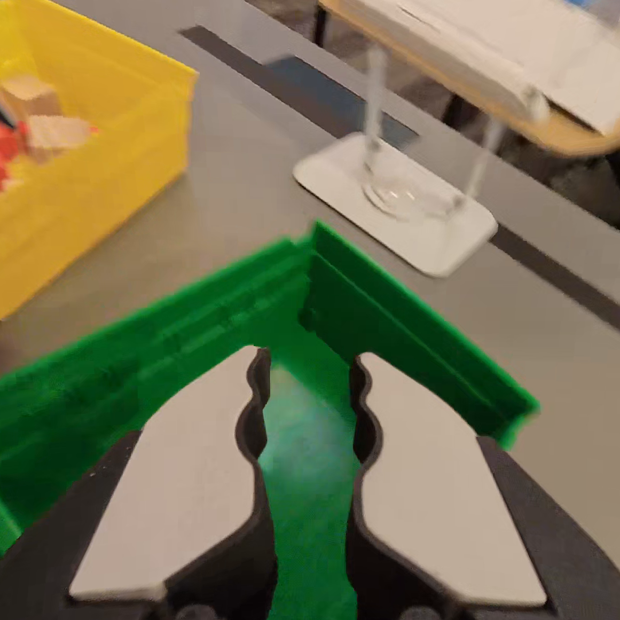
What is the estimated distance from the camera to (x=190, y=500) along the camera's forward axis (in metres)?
0.07

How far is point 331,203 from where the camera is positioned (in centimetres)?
53.9

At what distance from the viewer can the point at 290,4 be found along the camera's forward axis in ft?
9.20

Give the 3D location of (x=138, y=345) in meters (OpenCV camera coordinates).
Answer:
(-0.110, 0.026, 0.273)

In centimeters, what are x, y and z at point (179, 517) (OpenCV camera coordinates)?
(-2.2, 3.6, 6.7)

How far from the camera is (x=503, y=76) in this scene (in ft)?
1.27

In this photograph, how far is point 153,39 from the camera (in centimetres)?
71.3

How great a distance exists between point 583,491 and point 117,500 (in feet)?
1.35

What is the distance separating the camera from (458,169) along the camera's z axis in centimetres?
65.1

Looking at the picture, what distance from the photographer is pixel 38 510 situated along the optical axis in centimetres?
26.5

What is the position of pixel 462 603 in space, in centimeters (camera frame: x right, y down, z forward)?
(2.2, 4.3, 5.5)

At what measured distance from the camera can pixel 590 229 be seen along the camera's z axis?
0.62 metres

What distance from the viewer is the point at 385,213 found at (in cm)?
54.5
